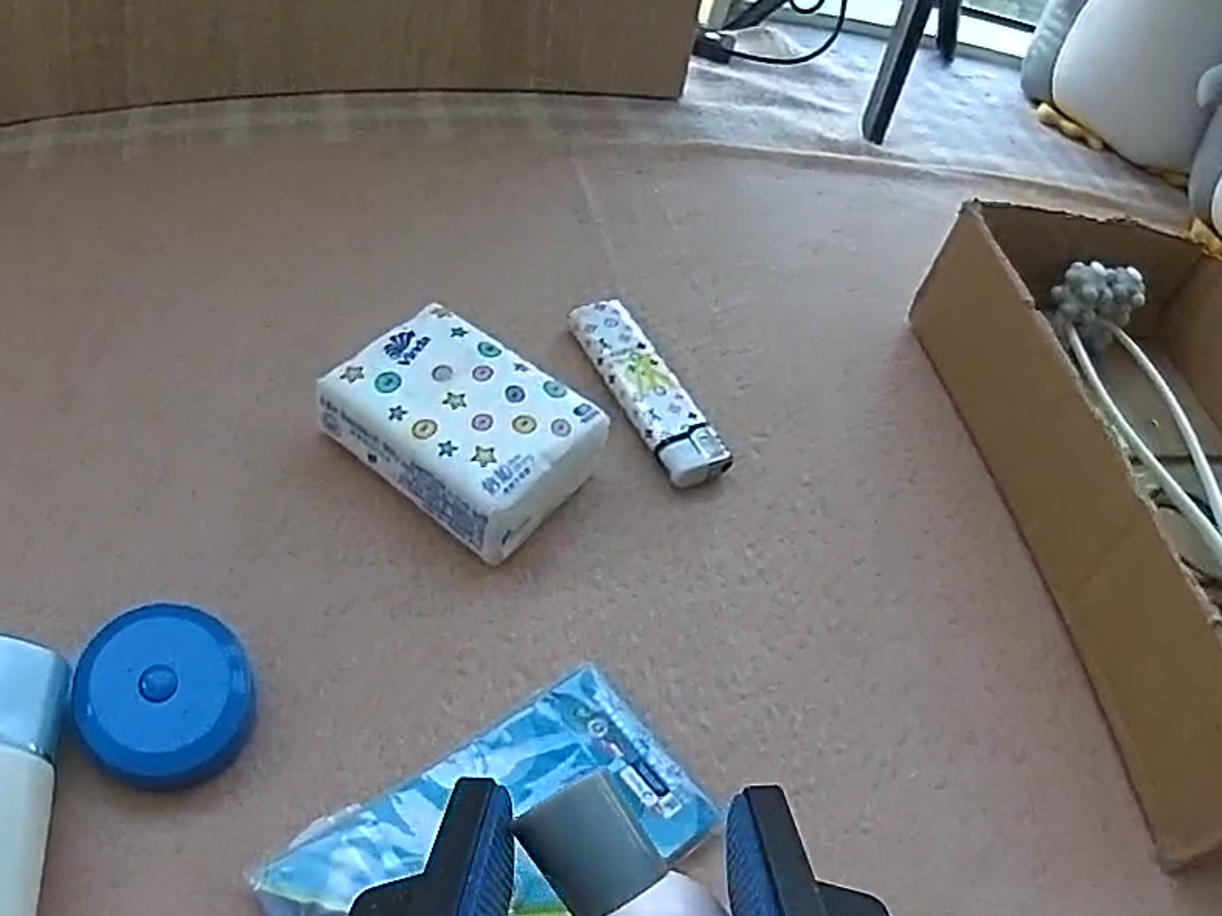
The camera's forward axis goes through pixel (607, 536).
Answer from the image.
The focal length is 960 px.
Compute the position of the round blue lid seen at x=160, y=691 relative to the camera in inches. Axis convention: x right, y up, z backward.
(-4.6, -1.4, -8.8)
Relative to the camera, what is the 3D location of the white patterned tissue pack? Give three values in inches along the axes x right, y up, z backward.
(-2.1, 1.7, -10.8)
